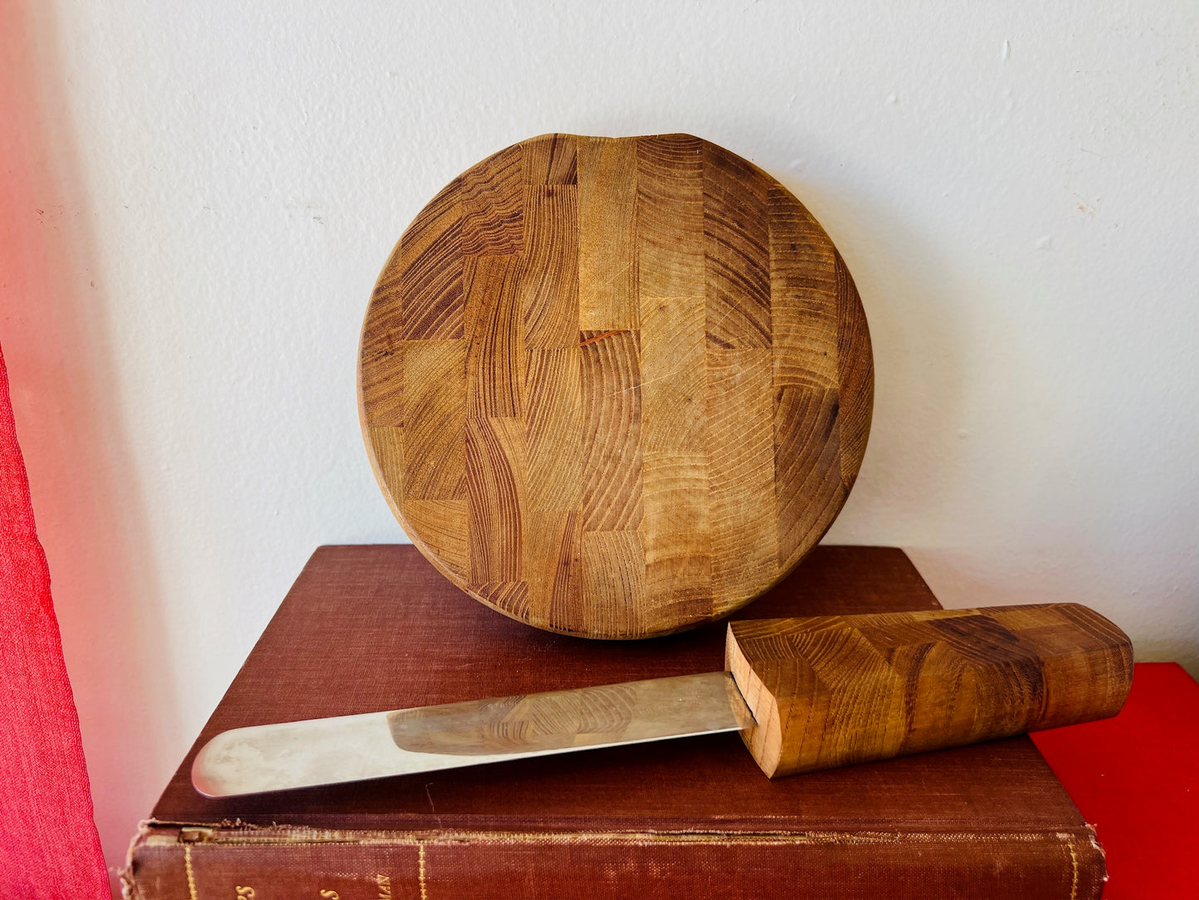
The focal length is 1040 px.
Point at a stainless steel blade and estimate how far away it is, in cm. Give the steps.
Pixel: (465, 735)
Opposite edges: (192, 768), (743, 701)
Size in the image = √((743 − 192)² + (768 − 701)²) = 555 px
Physical size ≈ 16.9 cm
Distance from the camera = focal length × physical size / size in the image = 1040 × 16.9 / 555 = 31.7 cm
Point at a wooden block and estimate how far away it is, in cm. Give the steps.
Pixel: (614, 383)
Opposite edges: (369, 315), (862, 452)
Size in the image = √((862 − 369)² + (452 − 315)²) = 512 px
Physical size ≈ 18.5 cm
Distance from the camera = focal length × physical size / size in the image = 1040 × 18.5 / 512 = 37.6 cm
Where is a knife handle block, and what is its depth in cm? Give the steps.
Pixel: (920, 679)
Opposite edges: (743, 694), (1128, 662)
Size in the image = √((1128 − 743)² + (694 − 662)²) = 386 px
Physical size ≈ 12.4 cm
Distance from the camera = focal length × physical size / size in the image = 1040 × 12.4 / 386 = 33.4 cm
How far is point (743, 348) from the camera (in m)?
0.379
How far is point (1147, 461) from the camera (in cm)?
45.8
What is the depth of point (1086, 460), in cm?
45.6
